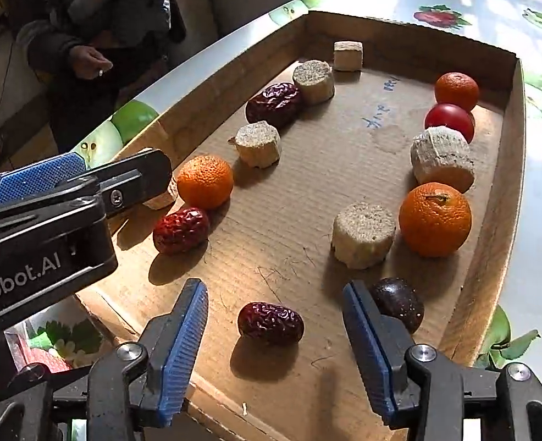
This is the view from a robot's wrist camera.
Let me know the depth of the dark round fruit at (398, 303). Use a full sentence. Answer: The distance from the camera to the dark round fruit at (398, 303) is 4.8 inches.
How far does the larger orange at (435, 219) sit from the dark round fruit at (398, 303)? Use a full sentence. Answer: Measured point to point, the dark round fruit at (398, 303) and the larger orange at (435, 219) are 1.6 inches apart.
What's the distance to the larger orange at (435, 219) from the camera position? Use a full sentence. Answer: The larger orange at (435, 219) is at a depth of 5.3 inches.
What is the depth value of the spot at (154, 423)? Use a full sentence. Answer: The distance between the lens and the spot at (154, 423) is 2.4 inches.
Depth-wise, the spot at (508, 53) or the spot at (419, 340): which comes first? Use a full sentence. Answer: The spot at (508, 53) and the spot at (419, 340) differ in depth, and the closer of them is the spot at (419, 340).
